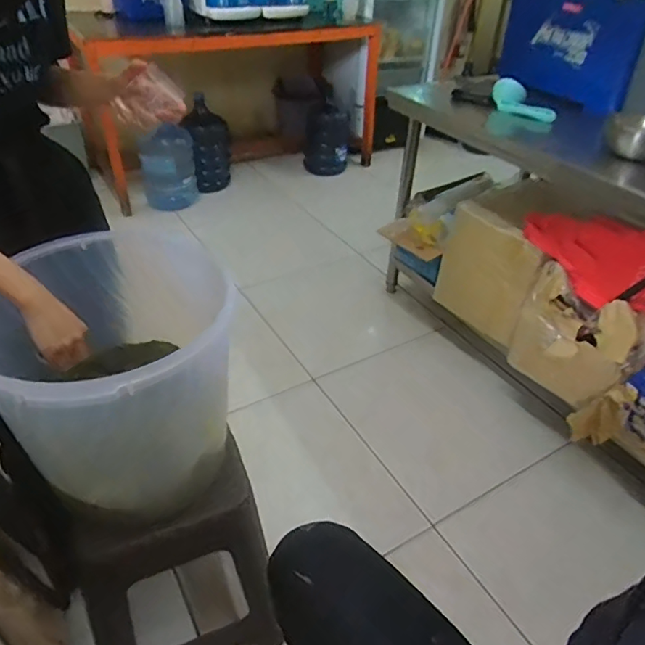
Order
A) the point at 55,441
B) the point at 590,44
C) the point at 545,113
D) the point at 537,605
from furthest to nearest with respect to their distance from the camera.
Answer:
the point at 590,44 → the point at 545,113 → the point at 537,605 → the point at 55,441

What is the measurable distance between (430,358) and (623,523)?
2.281ft

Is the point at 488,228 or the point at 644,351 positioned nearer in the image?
the point at 644,351

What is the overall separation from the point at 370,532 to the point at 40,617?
0.750 m

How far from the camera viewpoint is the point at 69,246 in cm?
78.6

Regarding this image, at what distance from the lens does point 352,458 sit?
1450mm

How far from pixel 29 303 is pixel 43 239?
166mm

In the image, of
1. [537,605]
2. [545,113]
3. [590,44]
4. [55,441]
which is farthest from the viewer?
[590,44]

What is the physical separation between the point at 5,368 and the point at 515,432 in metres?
1.388

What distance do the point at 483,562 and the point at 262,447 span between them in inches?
24.06

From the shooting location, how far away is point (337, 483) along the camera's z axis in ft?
4.535

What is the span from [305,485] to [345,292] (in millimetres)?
1048

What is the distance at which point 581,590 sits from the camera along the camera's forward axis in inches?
47.23

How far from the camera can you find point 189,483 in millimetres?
790

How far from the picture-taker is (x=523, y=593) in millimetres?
1185

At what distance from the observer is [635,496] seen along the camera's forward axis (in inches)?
53.70

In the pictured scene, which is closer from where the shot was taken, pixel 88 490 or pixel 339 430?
pixel 88 490

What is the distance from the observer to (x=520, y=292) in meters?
1.403

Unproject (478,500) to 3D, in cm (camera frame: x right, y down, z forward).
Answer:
(39.9, 45.7, 133.4)

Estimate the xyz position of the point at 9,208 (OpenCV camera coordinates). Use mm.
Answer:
(-456, -166, 748)

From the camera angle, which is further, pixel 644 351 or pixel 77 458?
pixel 644 351

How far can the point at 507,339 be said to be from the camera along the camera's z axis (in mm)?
1580

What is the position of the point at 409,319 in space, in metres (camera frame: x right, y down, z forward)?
(0.344, -0.012, 2.047)
